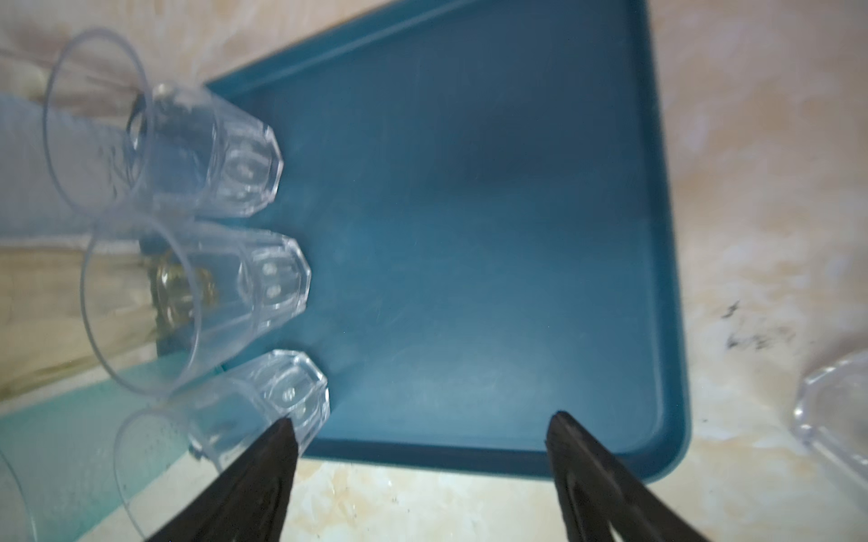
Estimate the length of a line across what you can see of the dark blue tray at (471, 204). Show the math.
Real span ≈ 22.5 cm
Opposite edges: (309, 261), (671, 225)
Span in pixels = √((671 − 309)² + (261 − 225)²) = 364 px
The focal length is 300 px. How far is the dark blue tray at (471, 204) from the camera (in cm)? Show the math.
Depth = focal length × real span ÷ span in pixels = 300 × 22.5 ÷ 364 = 18.5 cm
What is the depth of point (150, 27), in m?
0.27
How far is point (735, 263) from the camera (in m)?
0.15
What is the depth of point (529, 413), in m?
0.19
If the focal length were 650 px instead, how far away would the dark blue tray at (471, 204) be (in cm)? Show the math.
Depth = focal length × real span ÷ span in pixels = 650 × 22.5 ÷ 364 = 40.2 cm
